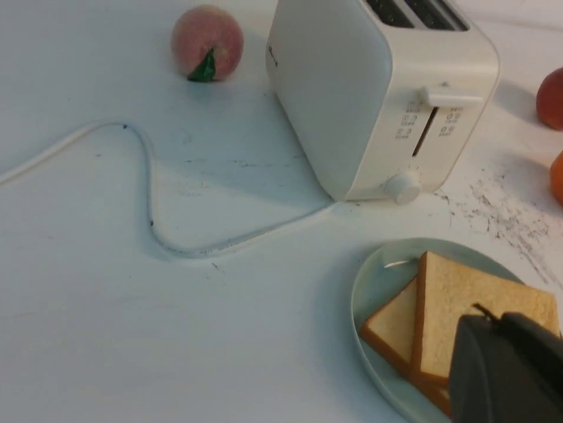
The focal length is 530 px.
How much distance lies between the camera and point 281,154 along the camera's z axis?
536mm

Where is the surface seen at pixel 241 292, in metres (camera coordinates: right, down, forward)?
(-0.031, 0.063, 0.409)

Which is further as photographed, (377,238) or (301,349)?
(377,238)

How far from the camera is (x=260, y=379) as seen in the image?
0.364m

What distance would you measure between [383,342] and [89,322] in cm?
20.8

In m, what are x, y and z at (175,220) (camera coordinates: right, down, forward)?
(-0.089, 0.007, 0.444)

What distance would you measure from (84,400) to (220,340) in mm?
96

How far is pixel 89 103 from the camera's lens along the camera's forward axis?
52.0 centimetres

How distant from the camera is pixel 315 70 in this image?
1.592 feet

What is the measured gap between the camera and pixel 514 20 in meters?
0.923

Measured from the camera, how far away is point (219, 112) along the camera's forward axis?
55.9cm

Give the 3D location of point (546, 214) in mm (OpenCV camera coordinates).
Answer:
(286, 4, 573)

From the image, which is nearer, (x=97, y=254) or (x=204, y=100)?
(x=97, y=254)

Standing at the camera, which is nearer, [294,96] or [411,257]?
[411,257]

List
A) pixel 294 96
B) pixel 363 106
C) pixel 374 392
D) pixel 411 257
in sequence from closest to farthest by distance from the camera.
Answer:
pixel 374 392
pixel 363 106
pixel 411 257
pixel 294 96

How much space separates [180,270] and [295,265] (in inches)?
3.75

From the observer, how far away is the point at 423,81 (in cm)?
40.3

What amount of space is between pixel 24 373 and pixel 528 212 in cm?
49.4

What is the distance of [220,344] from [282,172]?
0.199m

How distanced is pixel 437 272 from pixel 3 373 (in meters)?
0.313

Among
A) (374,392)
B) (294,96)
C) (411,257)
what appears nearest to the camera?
(374,392)

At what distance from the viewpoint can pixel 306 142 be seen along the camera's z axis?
0.514 m

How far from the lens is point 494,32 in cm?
88.7
